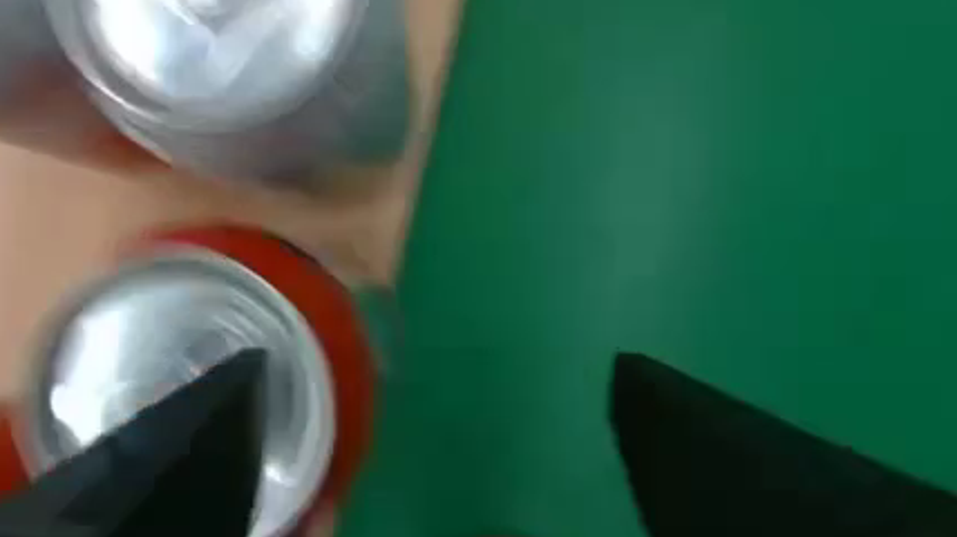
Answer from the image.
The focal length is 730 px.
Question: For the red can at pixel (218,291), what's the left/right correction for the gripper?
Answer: Left: 3.6 centimeters

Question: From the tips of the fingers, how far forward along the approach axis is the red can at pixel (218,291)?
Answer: About 1.5 centimeters

